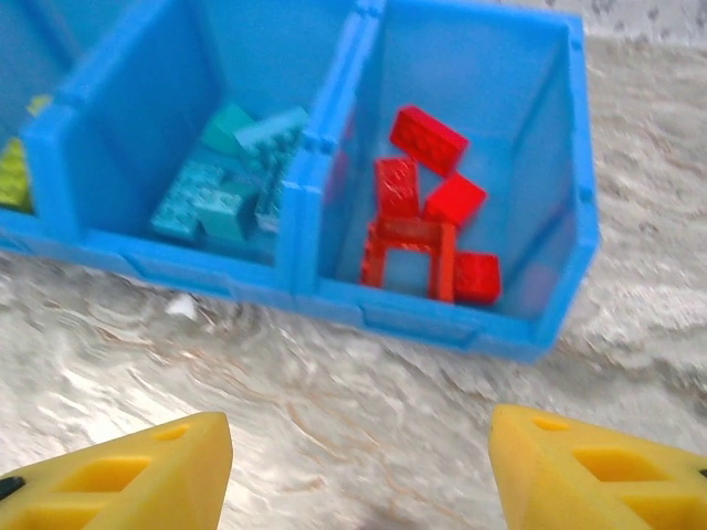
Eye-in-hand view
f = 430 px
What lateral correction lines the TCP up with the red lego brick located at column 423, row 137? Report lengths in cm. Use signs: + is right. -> 5.7
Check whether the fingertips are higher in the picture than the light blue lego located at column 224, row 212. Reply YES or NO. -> NO.
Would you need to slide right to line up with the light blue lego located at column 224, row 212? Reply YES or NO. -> NO.
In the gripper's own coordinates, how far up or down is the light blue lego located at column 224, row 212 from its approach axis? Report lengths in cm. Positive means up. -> -2.3
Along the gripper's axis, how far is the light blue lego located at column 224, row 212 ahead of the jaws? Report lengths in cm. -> 21.9
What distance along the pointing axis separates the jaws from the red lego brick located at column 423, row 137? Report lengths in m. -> 0.298
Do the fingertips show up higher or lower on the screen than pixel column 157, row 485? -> Higher.
